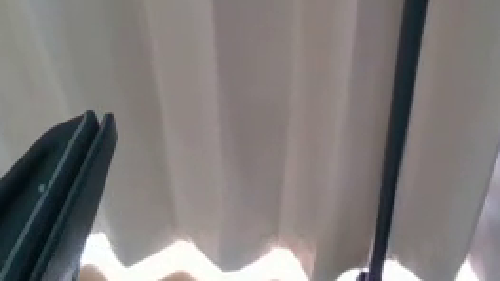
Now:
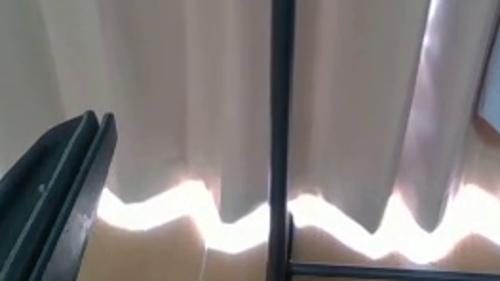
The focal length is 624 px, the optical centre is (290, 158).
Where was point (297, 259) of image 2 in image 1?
out of view
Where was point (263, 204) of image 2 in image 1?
[349, 269]
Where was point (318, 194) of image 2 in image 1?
[395, 260]
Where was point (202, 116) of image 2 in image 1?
[296, 197]
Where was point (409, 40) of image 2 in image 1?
[486, 149]
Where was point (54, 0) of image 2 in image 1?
[178, 109]
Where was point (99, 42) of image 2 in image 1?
[216, 144]
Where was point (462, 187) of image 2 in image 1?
out of view
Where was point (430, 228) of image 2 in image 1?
out of view
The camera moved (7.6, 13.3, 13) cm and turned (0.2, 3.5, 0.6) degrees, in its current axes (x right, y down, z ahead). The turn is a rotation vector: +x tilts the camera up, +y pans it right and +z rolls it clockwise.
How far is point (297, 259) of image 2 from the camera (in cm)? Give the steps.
In image 1: out of view, so can't triangulate
Estimated depth ≈ 97.1 cm
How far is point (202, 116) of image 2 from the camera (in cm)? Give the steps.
In image 1: (296, 197)
Lens distortion: small
Without the rotation = (296, 197) rotated by (-0.2, -3.5, -0.6) degrees = (258, 199)
Disparity in y = 199 - 116 = 83 px
Pixels from centre = 199 - 158 = 41 px
Depth = (focal length · move down - pixels from centre · move ahead) / disparity = (624 · 13.3 - 41 · 13) / 83 = (8299.2 - 533) / 83 = 7766.2 / 83 = 93.6 cm
